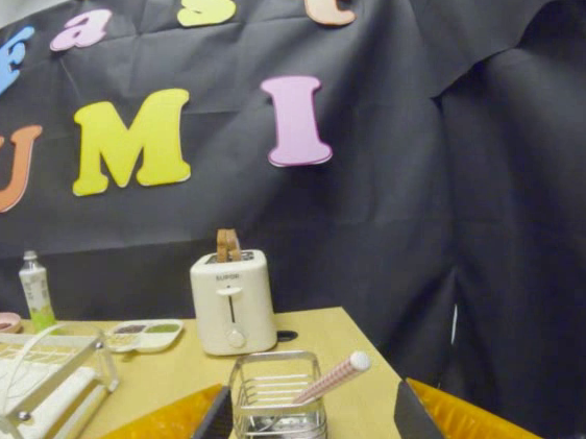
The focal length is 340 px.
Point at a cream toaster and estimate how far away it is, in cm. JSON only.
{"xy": [233, 301], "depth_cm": 46.7}
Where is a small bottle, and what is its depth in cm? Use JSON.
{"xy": [35, 289], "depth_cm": 49.6}
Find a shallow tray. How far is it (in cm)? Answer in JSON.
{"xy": [145, 334], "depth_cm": 56.6}
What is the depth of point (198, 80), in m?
0.750
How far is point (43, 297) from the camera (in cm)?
51.7
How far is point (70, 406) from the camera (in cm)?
28.2
